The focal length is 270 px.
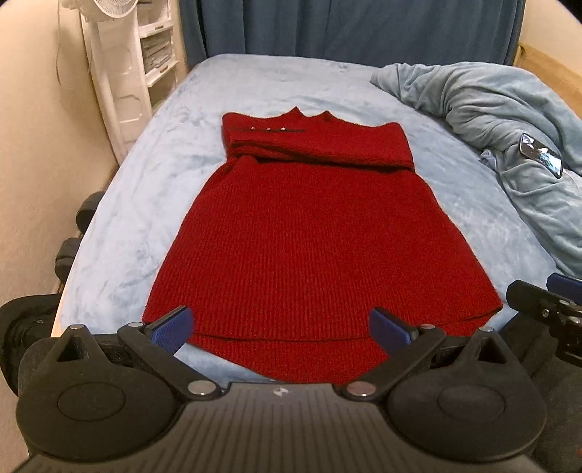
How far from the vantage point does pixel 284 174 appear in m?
0.484

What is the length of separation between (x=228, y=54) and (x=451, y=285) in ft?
4.592

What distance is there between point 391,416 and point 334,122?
681mm

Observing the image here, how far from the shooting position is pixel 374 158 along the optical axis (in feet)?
1.660

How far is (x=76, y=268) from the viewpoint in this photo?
0.334 m

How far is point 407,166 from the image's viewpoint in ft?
1.696

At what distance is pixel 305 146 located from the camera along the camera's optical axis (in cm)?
50.6

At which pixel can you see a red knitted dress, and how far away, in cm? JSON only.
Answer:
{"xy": [313, 233], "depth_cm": 39.9}

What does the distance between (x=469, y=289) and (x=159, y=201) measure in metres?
0.530

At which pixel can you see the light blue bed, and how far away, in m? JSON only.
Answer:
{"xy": [146, 189], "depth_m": 0.450}

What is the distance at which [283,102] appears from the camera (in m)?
0.745

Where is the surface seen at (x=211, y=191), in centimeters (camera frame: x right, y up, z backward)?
(-11.8, 8.8, -43.1)

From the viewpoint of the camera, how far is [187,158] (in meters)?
0.512

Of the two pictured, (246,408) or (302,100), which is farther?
(302,100)

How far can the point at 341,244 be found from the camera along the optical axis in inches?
15.32

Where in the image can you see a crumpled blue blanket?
[509,120]

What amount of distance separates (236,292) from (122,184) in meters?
0.348

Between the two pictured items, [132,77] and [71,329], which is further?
[132,77]

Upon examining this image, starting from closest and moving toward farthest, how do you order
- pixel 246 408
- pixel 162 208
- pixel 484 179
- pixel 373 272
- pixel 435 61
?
1. pixel 246 408
2. pixel 373 272
3. pixel 162 208
4. pixel 484 179
5. pixel 435 61

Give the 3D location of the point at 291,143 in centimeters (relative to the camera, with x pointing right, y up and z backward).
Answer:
(1.5, 19.9, -50.6)

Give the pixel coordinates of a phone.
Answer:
[542, 155]
